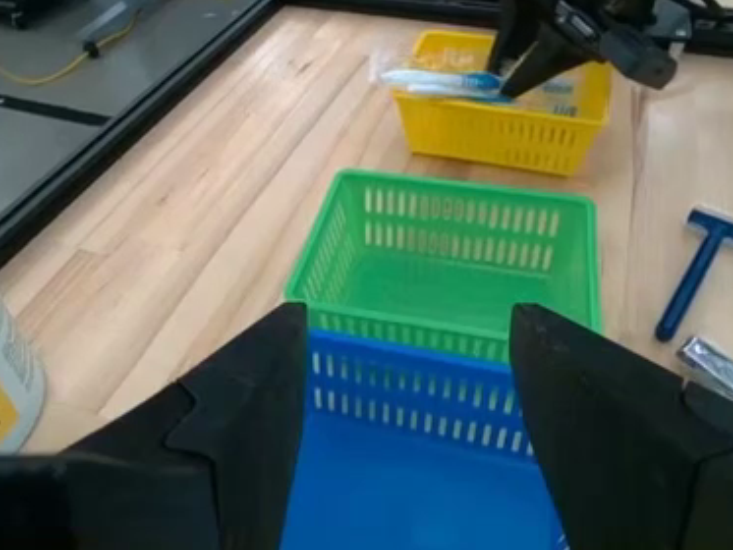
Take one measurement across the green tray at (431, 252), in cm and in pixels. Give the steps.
Physical size ≈ 15.2 cm
Edges: (304, 251), (598, 286)
Size in the image = sqrt((598 - 304)^2 + (286 - 251)^2) = 296 px
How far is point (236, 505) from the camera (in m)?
0.068
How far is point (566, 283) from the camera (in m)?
0.363
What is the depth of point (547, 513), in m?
0.284
